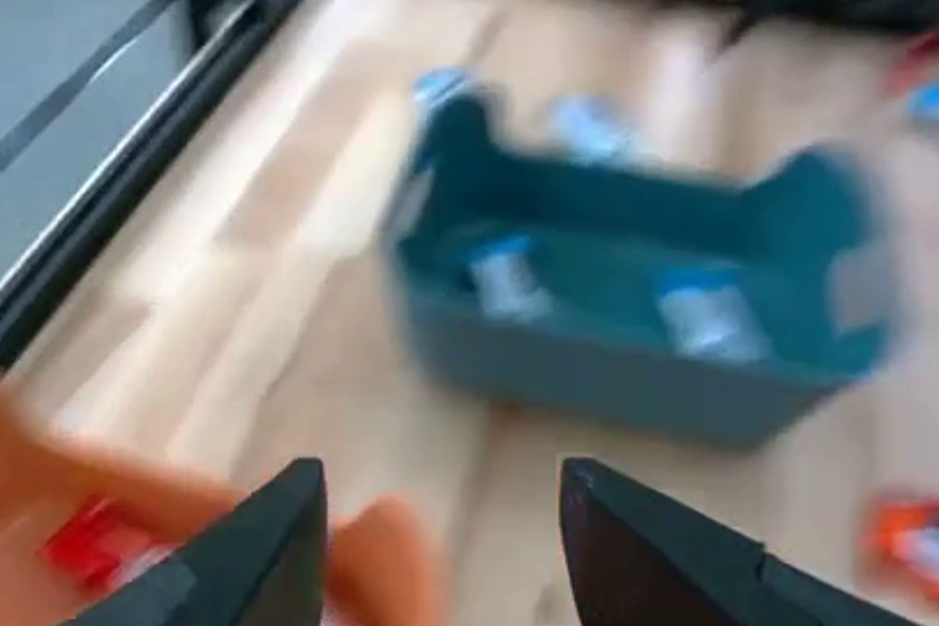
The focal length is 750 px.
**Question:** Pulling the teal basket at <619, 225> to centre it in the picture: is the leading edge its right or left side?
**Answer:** Left

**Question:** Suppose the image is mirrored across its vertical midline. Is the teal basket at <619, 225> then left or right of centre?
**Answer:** Left

